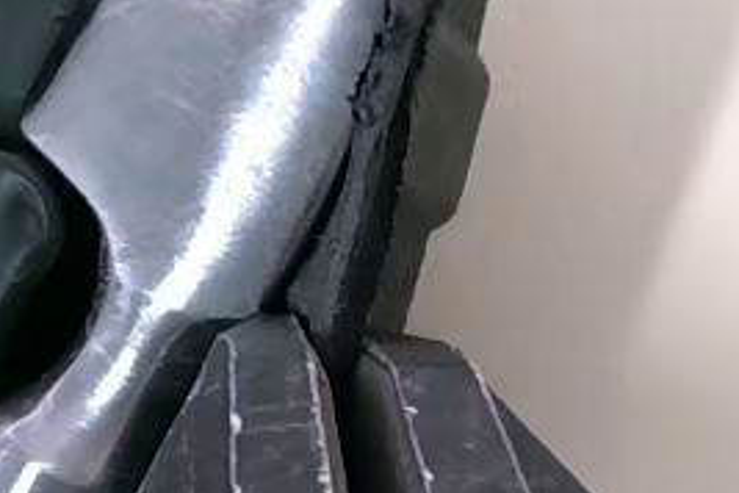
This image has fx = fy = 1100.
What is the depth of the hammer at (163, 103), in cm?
11.5
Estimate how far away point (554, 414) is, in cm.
13.2
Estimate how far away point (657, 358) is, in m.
0.131
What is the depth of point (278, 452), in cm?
7.4
